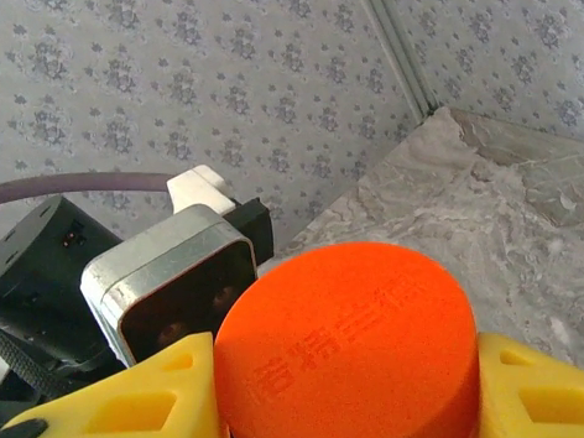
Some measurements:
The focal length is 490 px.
Question: depth from camera for the orange cap located at (347,352)
In cm, please. Use a full sentence.
Answer: The camera's distance to the orange cap located at (347,352) comes out to 8.2 cm.

Question: Aligning with the orange cap located at (347,352). Lateral correction? Vertical correction? In cm, please. Use a full sentence.
Answer: The alignment correction needed for the orange cap located at (347,352) in the gripper's own frame is 0.0 cm to the left and 1.1 cm up.

